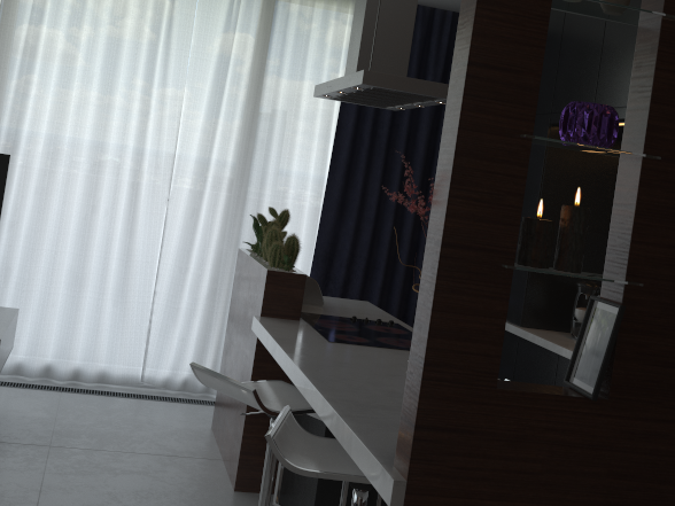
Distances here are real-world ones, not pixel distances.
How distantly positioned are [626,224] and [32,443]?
3304 millimetres

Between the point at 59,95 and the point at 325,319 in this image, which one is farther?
the point at 59,95

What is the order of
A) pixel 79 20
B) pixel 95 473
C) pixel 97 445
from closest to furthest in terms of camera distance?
pixel 95 473 → pixel 97 445 → pixel 79 20

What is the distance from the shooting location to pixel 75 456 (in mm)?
4666

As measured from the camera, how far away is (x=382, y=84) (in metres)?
4.16

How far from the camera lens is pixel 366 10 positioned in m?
4.70

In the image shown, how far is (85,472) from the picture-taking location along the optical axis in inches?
176

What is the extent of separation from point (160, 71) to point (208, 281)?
1.29 meters

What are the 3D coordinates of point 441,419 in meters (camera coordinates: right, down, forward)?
(0.23, 0.36, 2.26)

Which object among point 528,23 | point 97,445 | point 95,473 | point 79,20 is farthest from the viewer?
point 79,20

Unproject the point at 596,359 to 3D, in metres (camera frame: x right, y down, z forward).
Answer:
(0.60, 0.24, 2.36)

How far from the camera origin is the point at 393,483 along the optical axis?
7.38 feet

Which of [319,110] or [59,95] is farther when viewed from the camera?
[319,110]

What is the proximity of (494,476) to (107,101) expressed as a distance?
4179 millimetres

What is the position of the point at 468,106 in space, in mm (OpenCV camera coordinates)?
(289, -323, 2204)

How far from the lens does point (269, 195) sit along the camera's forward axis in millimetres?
6210

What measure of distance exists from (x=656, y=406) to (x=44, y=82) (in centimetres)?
442

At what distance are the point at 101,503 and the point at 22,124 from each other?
2.59 metres

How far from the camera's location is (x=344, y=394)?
10.1 feet

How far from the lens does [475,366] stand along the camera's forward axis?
7.43 ft

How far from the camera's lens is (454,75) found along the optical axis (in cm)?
228

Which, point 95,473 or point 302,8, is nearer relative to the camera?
point 95,473

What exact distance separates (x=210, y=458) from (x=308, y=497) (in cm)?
114
